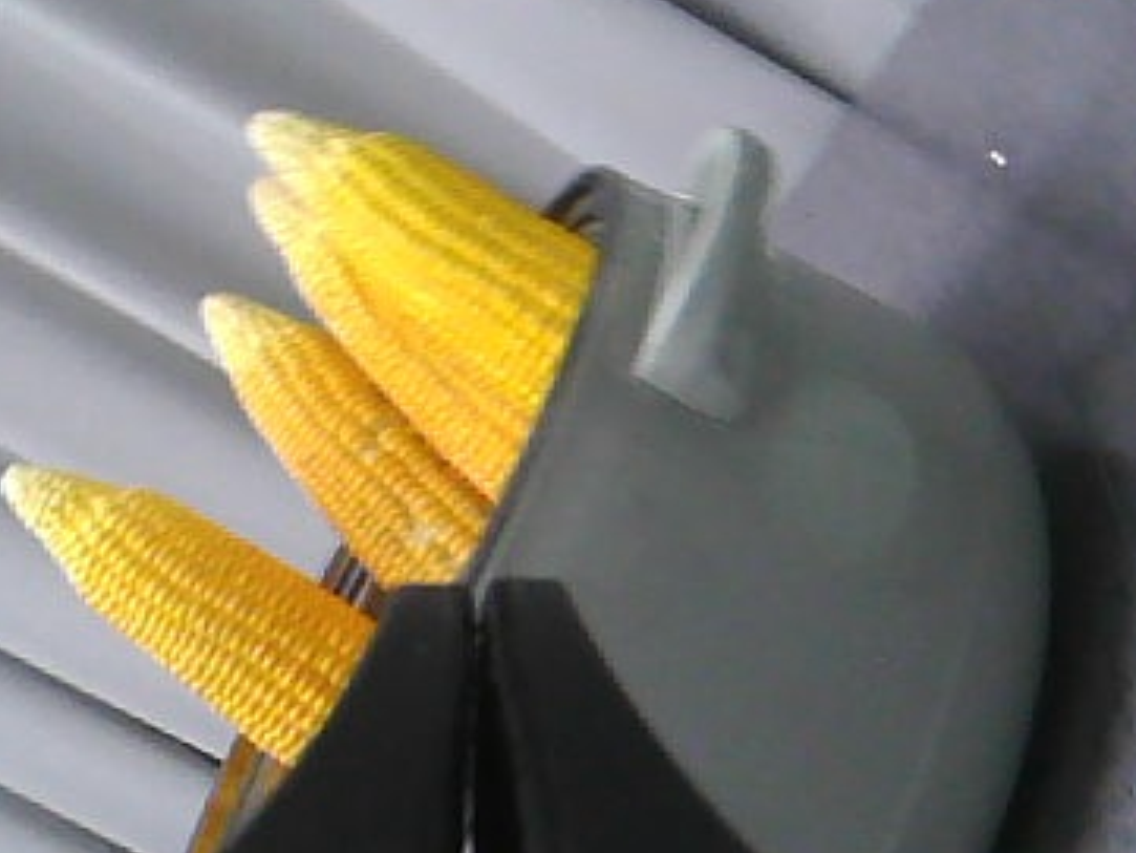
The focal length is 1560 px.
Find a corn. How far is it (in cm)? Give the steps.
Position in the image: (243, 624)
Edge pixels: (135, 641), (214, 523)
Size in pixels = √((214 − 135)² + (641 − 523)²) = 142 px
Actual size ≈ 4.1 cm
Distance = focal length × actual size ÷ size in pixels = 1560 × 4.1 ÷ 142 = 45.0 cm
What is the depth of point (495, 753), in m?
0.095
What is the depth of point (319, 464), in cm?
48.5
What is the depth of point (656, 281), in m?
0.344
